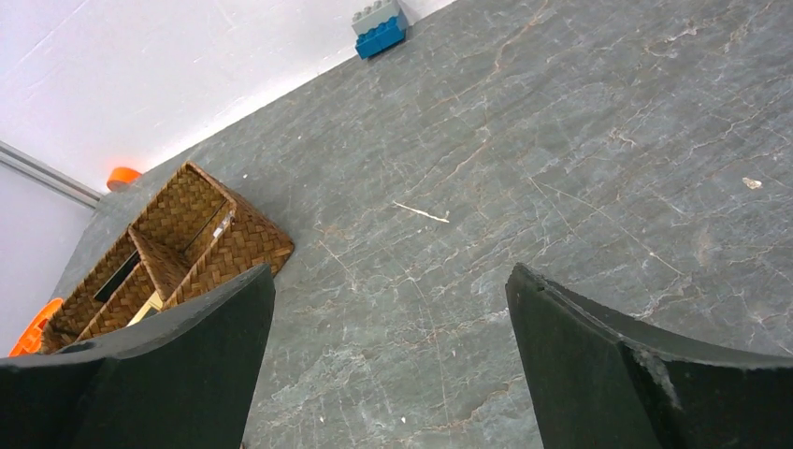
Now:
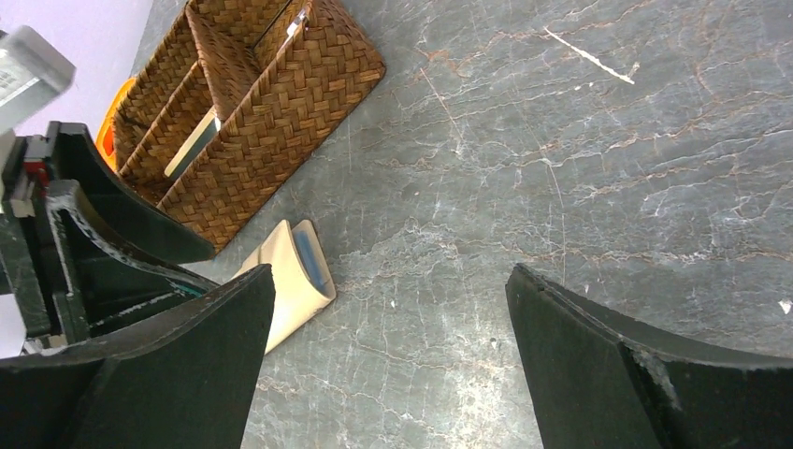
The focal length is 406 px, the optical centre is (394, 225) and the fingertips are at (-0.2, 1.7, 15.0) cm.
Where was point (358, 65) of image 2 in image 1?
[273, 244]
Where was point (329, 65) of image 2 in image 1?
[251, 246]
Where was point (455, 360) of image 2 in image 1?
[378, 445]
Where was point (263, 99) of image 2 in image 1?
[200, 277]
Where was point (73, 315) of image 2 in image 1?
out of view
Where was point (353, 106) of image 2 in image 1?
[272, 275]
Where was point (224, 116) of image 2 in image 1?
[166, 296]
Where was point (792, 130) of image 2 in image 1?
[528, 229]
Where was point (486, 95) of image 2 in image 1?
[366, 248]
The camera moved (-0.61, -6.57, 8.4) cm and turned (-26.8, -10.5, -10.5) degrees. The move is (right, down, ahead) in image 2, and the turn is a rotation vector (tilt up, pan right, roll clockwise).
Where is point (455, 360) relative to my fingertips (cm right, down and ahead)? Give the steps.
Same point in image 1: (378, 445)
Lens distortion: small
With the camera's turn undone = (378, 445) rotated by (26.8, 10.5, 10.5) degrees = (432, 238)
Disparity in y = 238 - 360 = -122 px
Pixels from centre = 238 - 225 = 13 px
Depth = (focal length · move down - pixels from centre · move ahead) / disparity = (406 · (-6.57) - 13 · 8.4) / (-122) = (-2667.42 - 109.2) / (-122) = -2776.62 / (-122) = 22.8 cm
Right of the camera = (x - centre x) · depth / focal length = (455 - 394) · 22.8 / 406 = 3.4 cm
Down from the camera = (y - centre y) · depth / focal length = (360 - 225) · 22.8 / 406 = 7.6 cm
From the fingertips = (right, down, depth) - fingertips = (3.4, 7.6, 22.8) - (-0.2, 1.7, 15.0) = (3.6, 5.9, 7.8) cm
Between the fingers? no
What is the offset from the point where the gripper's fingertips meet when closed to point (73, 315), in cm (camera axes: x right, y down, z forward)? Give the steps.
Same point in image 1: out of view, so can't triangulate
Depth ≈ 20.1 cm
Right of the camera ≈ -16.1 cm
Down from the camera ≈ 4.5 cm
From the fingertips = (right, down, depth) - fingertips = (-16.1, 4.5, 20.1) - (-0.2, 1.7, 15.0) = (-15.9, 2.8, 5.1) cm
Between the fingers? no
